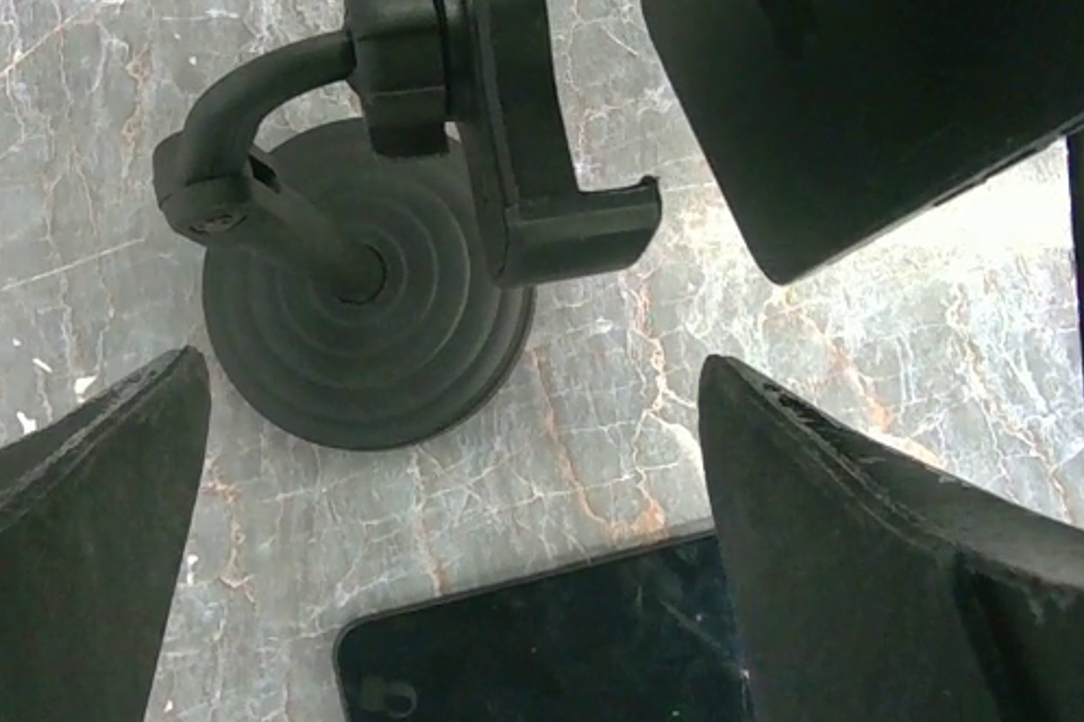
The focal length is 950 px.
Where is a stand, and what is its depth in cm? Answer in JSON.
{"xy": [384, 259], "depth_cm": 31.4}
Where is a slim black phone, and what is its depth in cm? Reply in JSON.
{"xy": [562, 675], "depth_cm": 29.1}
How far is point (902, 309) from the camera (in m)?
0.303
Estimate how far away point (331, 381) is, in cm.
30.9
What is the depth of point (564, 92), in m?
0.327
